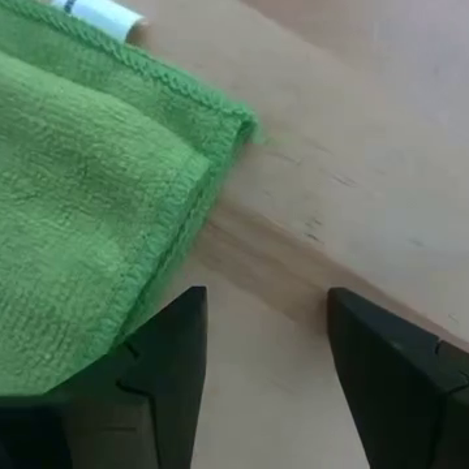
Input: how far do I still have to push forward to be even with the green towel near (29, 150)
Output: Roughly 0.7 centimeters.
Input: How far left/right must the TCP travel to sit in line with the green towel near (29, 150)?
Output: Something like 6.1 centimeters to the left.
